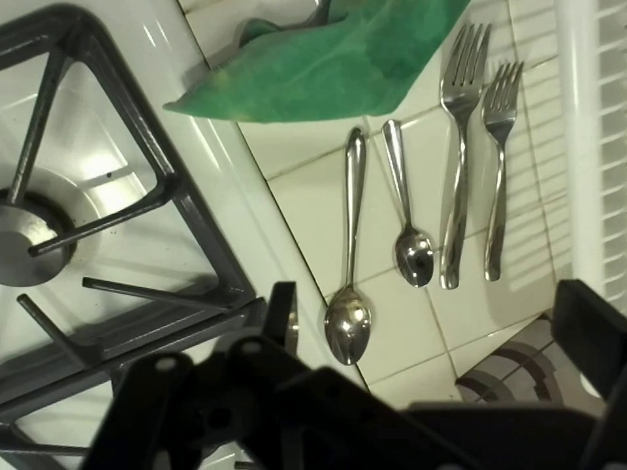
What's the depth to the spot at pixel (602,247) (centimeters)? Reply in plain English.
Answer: The spot at pixel (602,247) sits 26.1 centimeters from the camera.
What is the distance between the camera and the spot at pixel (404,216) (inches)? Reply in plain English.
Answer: In this image, the depth of the spot at pixel (404,216) is roughly 14.4 inches.
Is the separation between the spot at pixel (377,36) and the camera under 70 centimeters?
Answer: yes
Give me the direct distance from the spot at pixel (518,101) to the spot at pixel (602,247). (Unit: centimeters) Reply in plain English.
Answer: Taking depth into account, the spot at pixel (518,101) and the spot at pixel (602,247) are 13.0 centimeters apart.
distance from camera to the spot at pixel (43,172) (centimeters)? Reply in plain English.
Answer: The camera is separated from the spot at pixel (43,172) by 34.0 centimeters.
